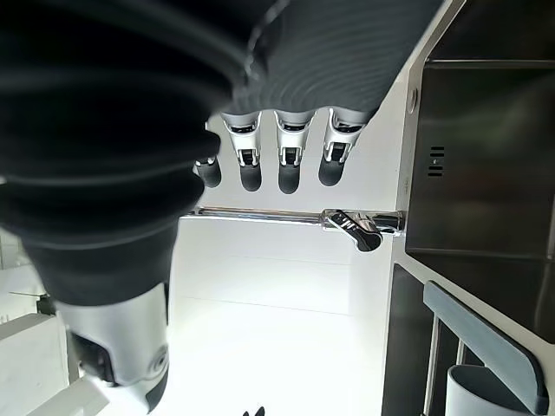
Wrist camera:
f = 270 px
Which object, the spot at (447,294) or the spot at (442,249), has more distance to the camera? Answer in a sentence.

Out of the spot at (447,294) and the spot at (442,249), the one further from the camera is the spot at (442,249).

How long would a straight line from the spot at (394,271) to the spot at (109,162) be? Answer in a sentence.

The spot at (394,271) and the spot at (109,162) sit about 0.503 m from each other.

From the spot at (149,356), how far is the spot at (442,249)? Answer in a sentence.

As the crow flies, the spot at (149,356) to the spot at (442,249) is 0.439 m.

Give the depth of the spot at (394,271) relative to the camera. Answer in a sentence.

The camera is separated from the spot at (394,271) by 0.471 m.

How far does the spot at (109,162) lie from the point of view of this shot? Tell me briefly.

The depth of the spot at (109,162) is 0.046 m.

